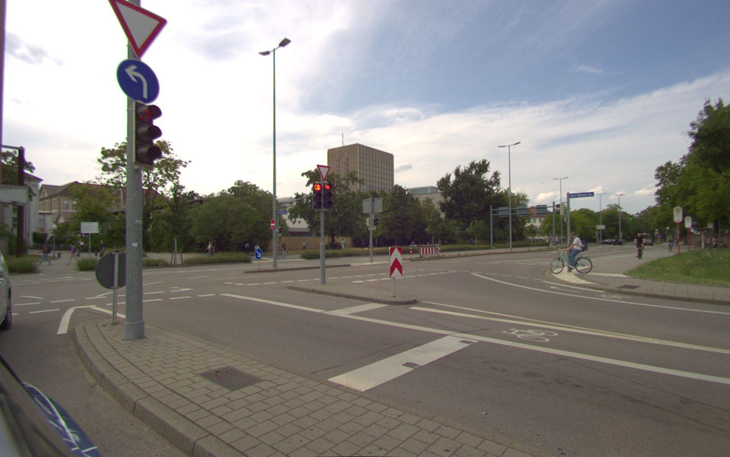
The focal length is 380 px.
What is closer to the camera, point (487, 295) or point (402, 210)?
point (487, 295)

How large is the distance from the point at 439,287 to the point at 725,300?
24.6 ft

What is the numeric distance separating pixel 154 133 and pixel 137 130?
28cm

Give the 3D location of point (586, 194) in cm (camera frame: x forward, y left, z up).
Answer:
(1675, -1002, 141)

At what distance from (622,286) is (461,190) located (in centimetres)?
6856

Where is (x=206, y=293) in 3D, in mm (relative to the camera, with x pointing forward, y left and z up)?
(11376, 4597, -1912)

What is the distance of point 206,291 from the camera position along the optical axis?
1157cm

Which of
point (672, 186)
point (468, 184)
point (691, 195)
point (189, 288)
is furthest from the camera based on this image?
point (468, 184)

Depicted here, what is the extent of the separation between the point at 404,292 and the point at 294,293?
3.34 metres

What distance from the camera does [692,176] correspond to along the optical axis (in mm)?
49726

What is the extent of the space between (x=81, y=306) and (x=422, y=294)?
8.81 meters

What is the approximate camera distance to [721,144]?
22.5 meters

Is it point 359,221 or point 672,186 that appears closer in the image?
point 359,221

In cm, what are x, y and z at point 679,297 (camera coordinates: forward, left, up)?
(1082, -913, -195)

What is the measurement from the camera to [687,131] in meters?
23.3

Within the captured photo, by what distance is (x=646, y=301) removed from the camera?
34.4 ft

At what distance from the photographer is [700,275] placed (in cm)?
1427

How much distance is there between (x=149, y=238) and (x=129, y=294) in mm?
45320

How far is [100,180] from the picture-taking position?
178 ft

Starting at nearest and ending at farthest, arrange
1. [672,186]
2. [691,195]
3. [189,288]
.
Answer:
[189,288]
[691,195]
[672,186]

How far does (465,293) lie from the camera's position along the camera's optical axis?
1172 centimetres

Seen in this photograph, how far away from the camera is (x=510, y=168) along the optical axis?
43947mm

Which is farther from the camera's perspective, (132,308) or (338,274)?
(338,274)
